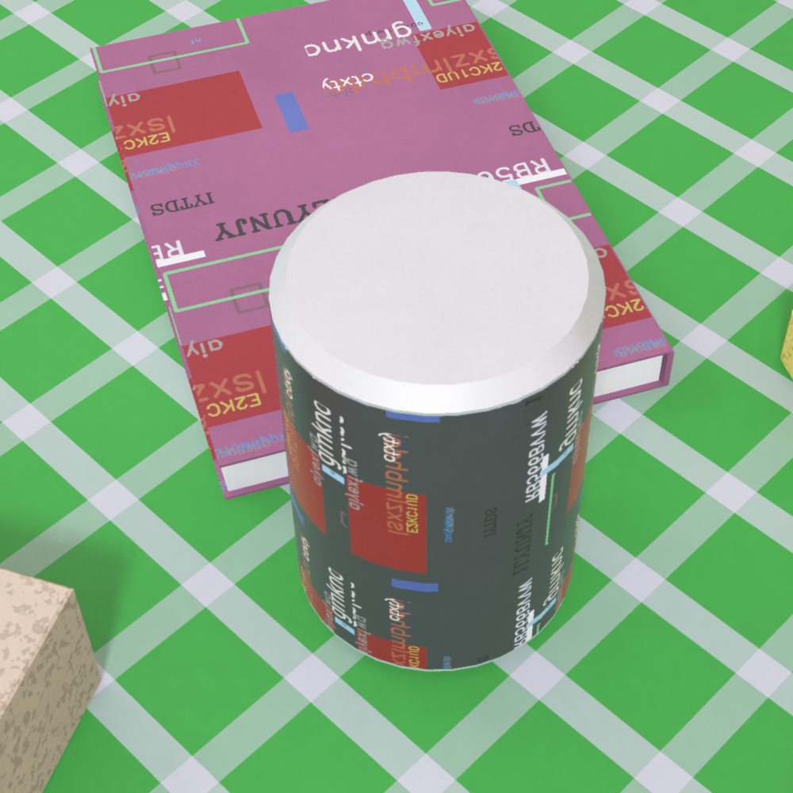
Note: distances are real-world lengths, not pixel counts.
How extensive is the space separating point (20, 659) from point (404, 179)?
14.1cm

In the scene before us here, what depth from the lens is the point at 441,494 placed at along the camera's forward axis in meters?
0.34

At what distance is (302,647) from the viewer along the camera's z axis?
1.322 feet

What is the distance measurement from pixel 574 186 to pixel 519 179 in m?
0.02

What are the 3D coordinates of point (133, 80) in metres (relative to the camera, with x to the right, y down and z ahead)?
(-0.091, -0.109, 0.534)

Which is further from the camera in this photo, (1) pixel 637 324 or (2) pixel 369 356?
(1) pixel 637 324

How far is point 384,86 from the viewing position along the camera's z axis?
0.53 metres

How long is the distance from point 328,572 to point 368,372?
7.9 centimetres

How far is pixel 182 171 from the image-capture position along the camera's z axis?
50.3cm

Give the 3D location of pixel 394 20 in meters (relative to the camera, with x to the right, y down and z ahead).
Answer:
(-0.001, -0.135, 0.555)

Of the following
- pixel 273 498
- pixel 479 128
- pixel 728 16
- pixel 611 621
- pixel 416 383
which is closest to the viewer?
pixel 416 383

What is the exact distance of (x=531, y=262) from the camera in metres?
0.34

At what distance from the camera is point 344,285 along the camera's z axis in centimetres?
33.5

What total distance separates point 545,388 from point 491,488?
0.03 meters

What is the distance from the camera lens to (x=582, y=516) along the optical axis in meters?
0.43

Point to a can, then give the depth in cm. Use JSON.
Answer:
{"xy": [436, 412], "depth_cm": 31.6}

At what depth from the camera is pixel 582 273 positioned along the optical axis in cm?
33.6

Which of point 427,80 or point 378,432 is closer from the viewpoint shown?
point 378,432
